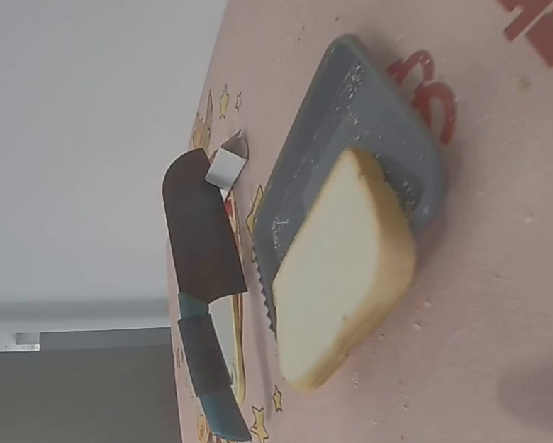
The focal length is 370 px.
I'm wondering how far the spot at pixel (x=374, y=200) is from the spot at pixel (x=549, y=18). In m, please. No need to be exact. ~0.08 m.
I'm wondering how far the spot at pixel (x=18, y=308) is from the spot at pixel (x=20, y=194). In m, please. No need to be exact. ~0.77 m.
I'm wondering how far the spot at pixel (x=106, y=293) is from the spot at pixel (x=98, y=8). In m, please. No need to be exact. ~1.02 m.
Where along the depth axis is the spot at pixel (x=374, y=200), counting from the camera in m? No need to be exact. ~0.13 m.
What distance is the spot at pixel (x=18, y=308) from the camera at in m? No need to be exact. ~1.19 m.
Find the depth of the spot at pixel (x=345, y=380). In m, please. No need to be exact. ~0.18 m.
What's the range from the camera to the spot at pixel (x=106, y=293) in m? No need to be exact. ~1.21 m.
